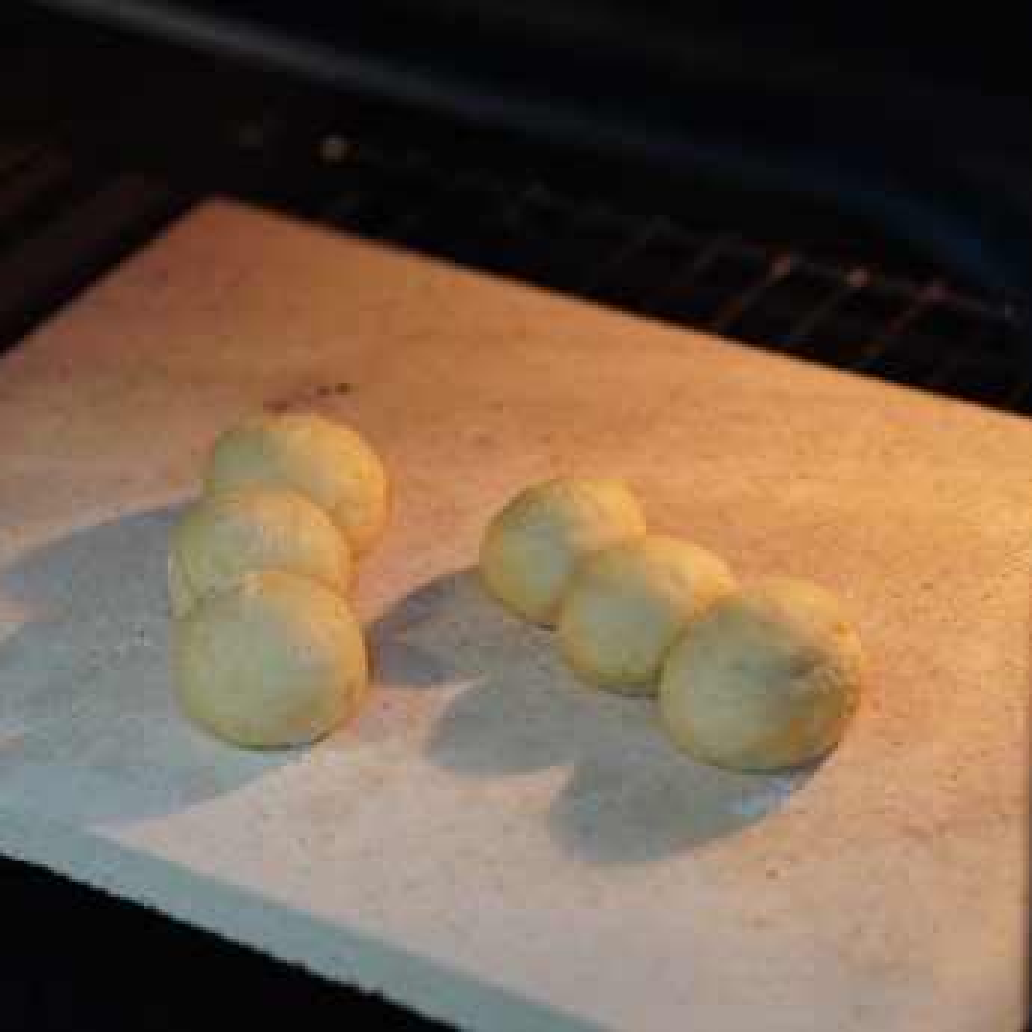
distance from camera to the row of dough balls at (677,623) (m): 1.133
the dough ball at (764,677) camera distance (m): 1.101
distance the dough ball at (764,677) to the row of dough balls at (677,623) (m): 0.042
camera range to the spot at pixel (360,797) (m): 1.106
